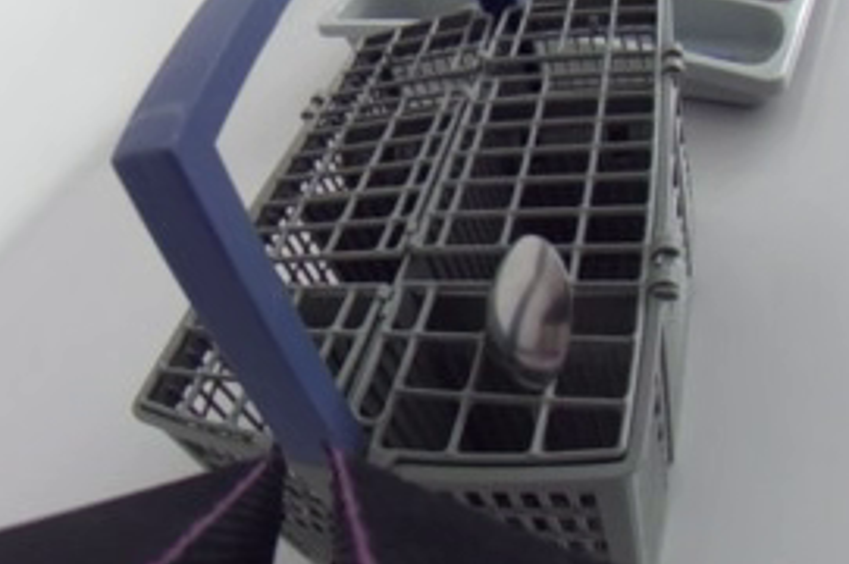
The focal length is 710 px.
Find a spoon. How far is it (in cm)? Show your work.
Location: (531, 305)
Opposite edges: (529, 236), (529, 383)
Size in pixels = 383 - 236 = 147 px
Physical size: about 3.4 cm
Depth = focal length * physical size / size in pixels = 710 * 3.4 / 147 = 16.4 cm
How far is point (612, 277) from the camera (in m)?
0.177
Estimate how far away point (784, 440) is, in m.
0.230
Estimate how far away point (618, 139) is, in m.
0.211
